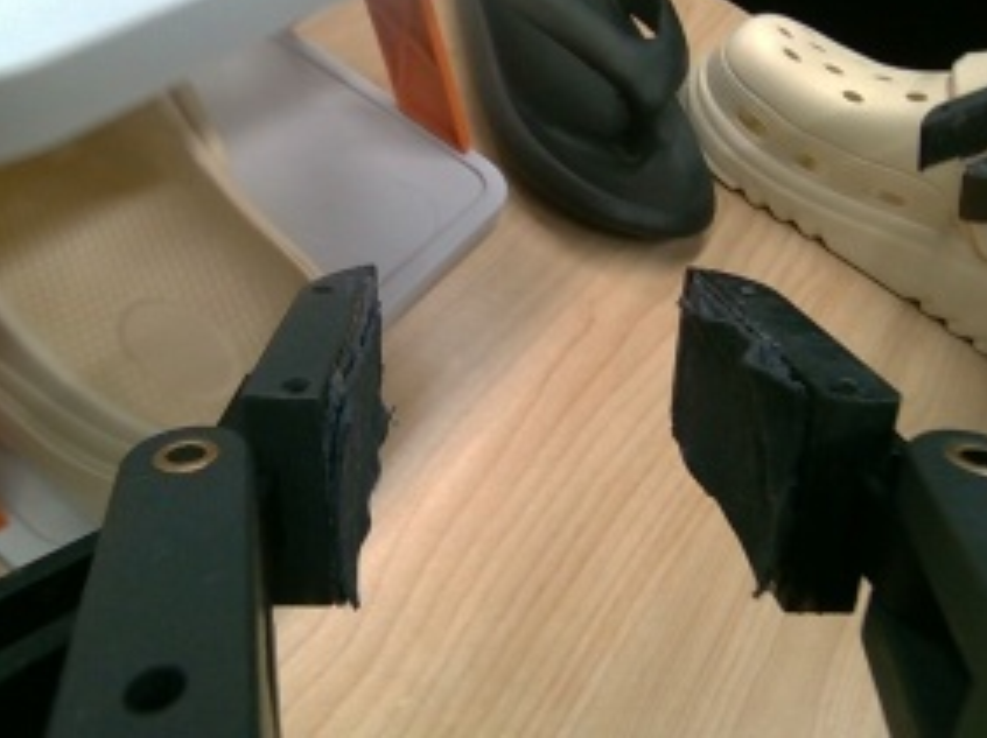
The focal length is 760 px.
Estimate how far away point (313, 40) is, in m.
0.386
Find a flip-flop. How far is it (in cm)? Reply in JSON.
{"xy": [582, 78], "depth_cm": 36.2}
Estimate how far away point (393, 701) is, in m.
0.215
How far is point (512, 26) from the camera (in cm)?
37.8
